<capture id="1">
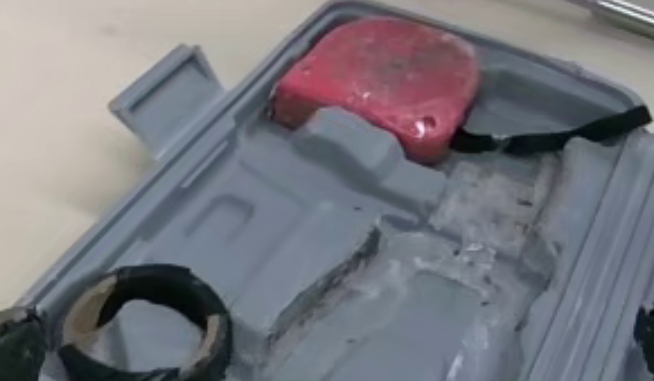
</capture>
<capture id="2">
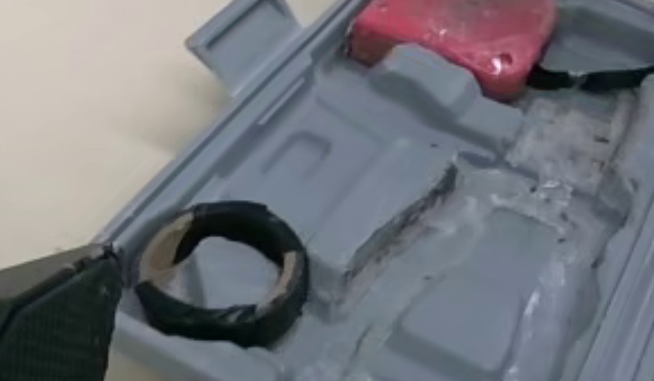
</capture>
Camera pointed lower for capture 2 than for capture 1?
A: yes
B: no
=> A
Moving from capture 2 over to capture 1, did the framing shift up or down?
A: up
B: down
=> A
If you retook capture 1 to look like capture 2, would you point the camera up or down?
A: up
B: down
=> B
